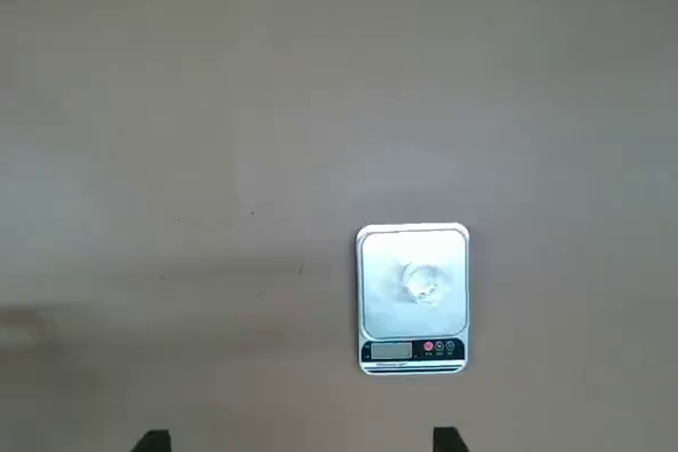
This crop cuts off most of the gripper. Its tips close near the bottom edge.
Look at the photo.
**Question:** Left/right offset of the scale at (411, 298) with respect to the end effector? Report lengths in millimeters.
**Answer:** Close to 111mm to the right.

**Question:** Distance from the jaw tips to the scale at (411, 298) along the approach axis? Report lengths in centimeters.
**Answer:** Around 42.2cm forward.

